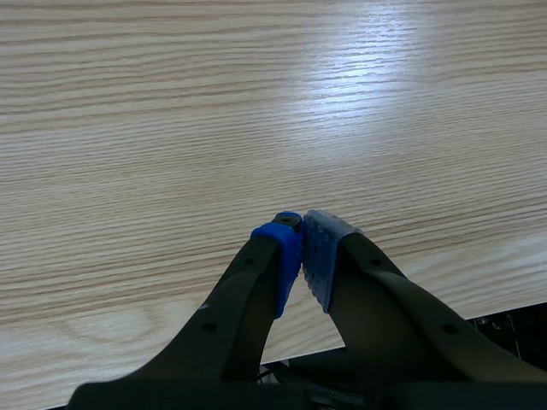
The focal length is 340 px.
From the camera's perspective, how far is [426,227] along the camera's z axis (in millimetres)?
167

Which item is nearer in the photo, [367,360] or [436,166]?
[367,360]

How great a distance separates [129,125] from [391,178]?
0.129 meters

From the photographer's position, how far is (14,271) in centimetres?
14.3

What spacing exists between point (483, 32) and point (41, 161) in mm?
234

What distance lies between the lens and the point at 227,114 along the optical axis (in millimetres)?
161

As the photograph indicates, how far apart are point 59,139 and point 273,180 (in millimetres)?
99

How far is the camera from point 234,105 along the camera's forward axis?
162mm

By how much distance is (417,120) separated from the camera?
173 mm

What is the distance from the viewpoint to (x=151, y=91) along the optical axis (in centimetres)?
15.8

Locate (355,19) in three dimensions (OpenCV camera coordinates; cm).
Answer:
(4.2, -10.1, 17.5)

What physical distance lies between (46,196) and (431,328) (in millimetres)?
158

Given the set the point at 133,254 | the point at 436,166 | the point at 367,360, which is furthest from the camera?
the point at 436,166

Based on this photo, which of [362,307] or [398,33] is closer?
[362,307]

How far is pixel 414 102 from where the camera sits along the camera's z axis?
0.174m

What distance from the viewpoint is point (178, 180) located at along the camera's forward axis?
15.5 centimetres

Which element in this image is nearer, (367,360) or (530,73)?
(367,360)

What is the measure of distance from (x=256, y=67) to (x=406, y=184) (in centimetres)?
9.5

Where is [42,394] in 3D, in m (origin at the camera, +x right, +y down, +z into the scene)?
(-0.098, 0.076, 0.139)

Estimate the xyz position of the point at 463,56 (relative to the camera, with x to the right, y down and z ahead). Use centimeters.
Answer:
(10.1, -8.4, 18.0)

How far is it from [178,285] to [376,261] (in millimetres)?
94

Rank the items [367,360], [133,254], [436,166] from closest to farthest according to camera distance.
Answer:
[367,360], [133,254], [436,166]

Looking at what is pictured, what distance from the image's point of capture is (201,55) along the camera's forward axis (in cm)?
16.3
